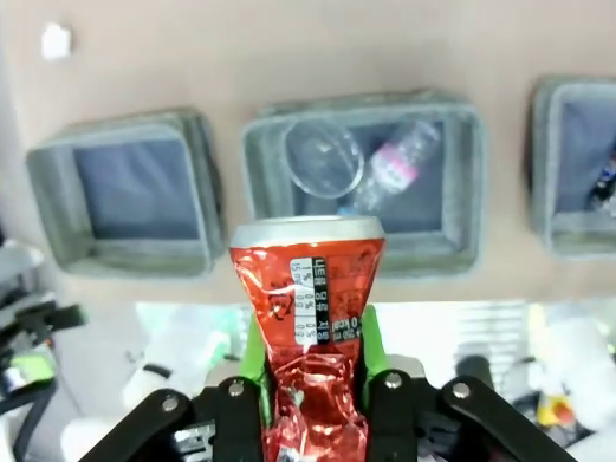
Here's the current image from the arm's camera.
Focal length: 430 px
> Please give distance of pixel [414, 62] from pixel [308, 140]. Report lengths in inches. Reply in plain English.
The straight-line distance between pixel [414, 62] and pixel [308, 140] is 6.7 in.
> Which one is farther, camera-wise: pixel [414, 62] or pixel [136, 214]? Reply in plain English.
Measured from the camera, the farther of pixel [414, 62] and pixel [136, 214] is pixel [136, 214].
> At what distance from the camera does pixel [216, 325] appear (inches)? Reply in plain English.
The z-distance from the camera to pixel [216, 325] is 35.3 in.
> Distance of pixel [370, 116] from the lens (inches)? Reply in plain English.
The camera sees pixel [370, 116] at a depth of 20.5 in.
